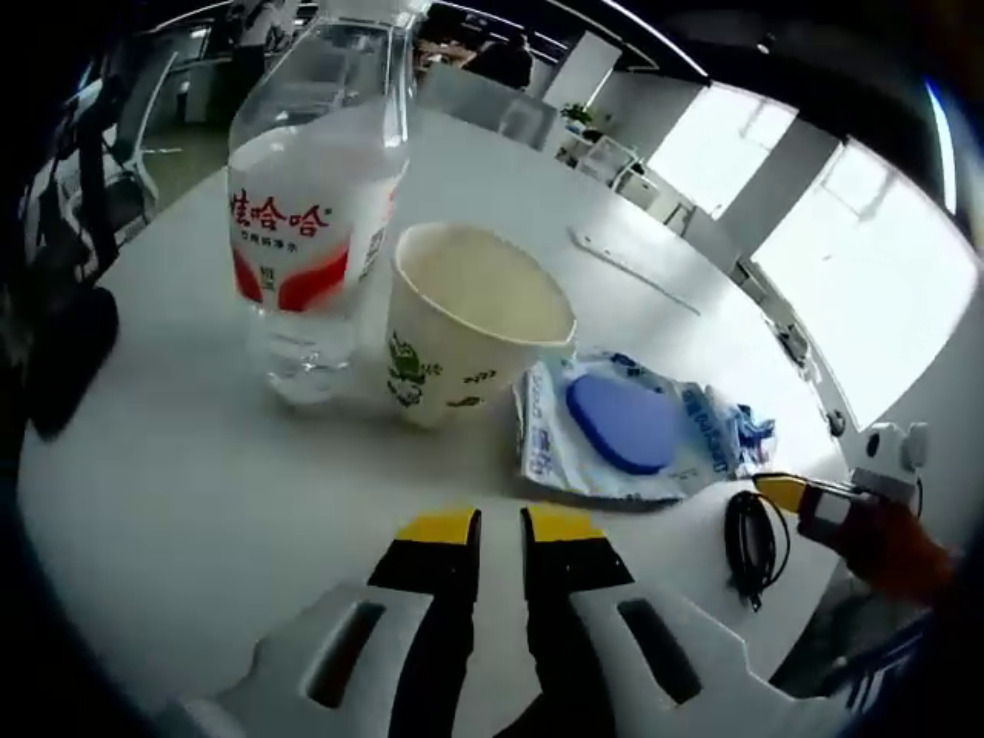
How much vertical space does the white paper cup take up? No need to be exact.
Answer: 0.08 metres
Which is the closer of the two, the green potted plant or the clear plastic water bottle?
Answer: The clear plastic water bottle
